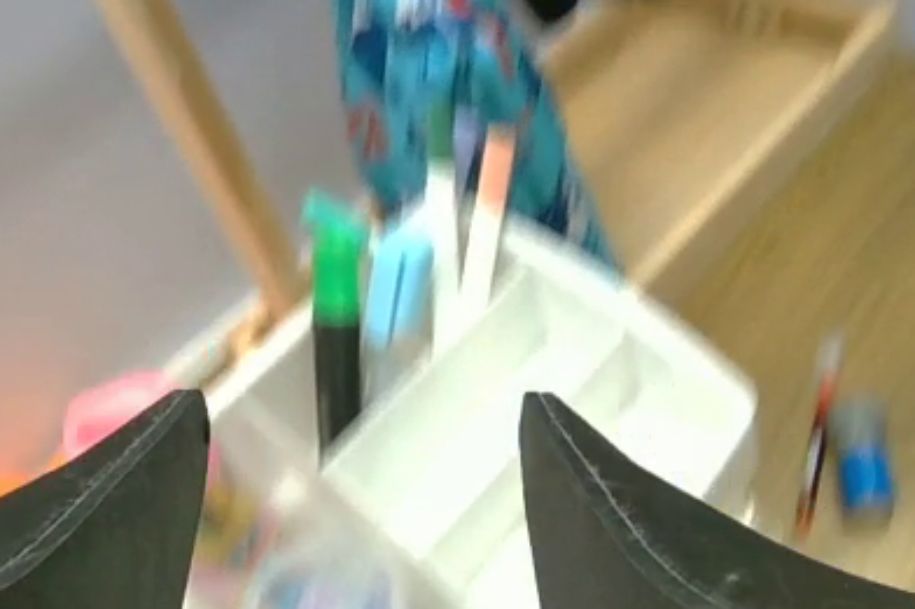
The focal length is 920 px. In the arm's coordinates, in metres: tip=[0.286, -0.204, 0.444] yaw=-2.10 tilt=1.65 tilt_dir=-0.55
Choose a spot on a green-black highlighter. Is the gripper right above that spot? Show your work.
Green-black highlighter: pixel (337, 327)
Going straight down, the gripper lands: below the image
Error right in the image ≈ -0.060 m
Error up in the image ≈ 0.161 m
Image right, in the arm's axes = (cos(yaw), sin(yaw)) = (cos(-2.10), sin(-2.10)) = (-0.505, -0.863)
Image up, in the arm's axes = (-sin(yaw), cos(yaw)) = (0.863, -0.505)
Move = error right · image right + error up · image up = -0.060 · (-0.505, -0.863) + 0.161 · (0.863, -0.505) = (0.169, -0.030) m
Goal = tip + move = (0.286, -0.204) + (0.169, -0.030) = (0.455, -0.234) m
Distance to move = √(0.169² + (-0.030)²) = 0.172 m
Lined up (within 0.02 m)? 0.172 ≥ 0.02, so no
